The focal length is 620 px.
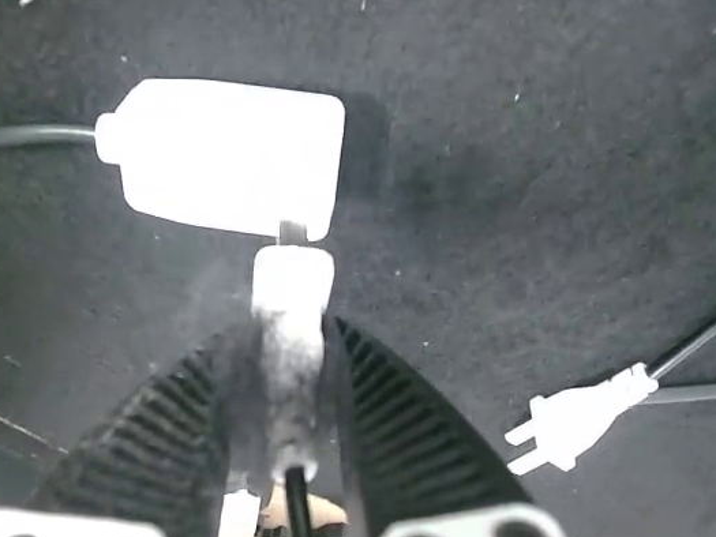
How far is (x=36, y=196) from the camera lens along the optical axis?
16.2cm

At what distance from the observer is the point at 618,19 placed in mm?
129

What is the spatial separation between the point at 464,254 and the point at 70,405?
0.498ft

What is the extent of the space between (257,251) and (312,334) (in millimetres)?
53

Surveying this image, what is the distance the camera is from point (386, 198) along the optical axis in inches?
6.25

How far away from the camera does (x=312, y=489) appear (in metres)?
0.246

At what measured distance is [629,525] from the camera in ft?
0.827

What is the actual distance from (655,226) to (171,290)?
0.133 metres

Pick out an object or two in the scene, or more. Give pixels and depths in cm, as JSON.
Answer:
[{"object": "outlet socket", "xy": [228, 153], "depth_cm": 13.3}]

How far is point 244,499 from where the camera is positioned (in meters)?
0.249

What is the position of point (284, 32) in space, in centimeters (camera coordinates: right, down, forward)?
(-1.6, -5.1, 13.2)

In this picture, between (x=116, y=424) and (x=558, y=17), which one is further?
(x=558, y=17)

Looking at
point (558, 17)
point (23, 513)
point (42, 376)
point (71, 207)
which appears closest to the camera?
point (23, 513)

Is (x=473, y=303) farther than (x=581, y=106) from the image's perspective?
Yes

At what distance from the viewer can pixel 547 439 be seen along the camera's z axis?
203 millimetres

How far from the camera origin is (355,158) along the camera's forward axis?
15.2 cm

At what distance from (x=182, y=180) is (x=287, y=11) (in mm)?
43

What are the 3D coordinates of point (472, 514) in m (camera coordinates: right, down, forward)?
(0.015, 0.032, 0.082)
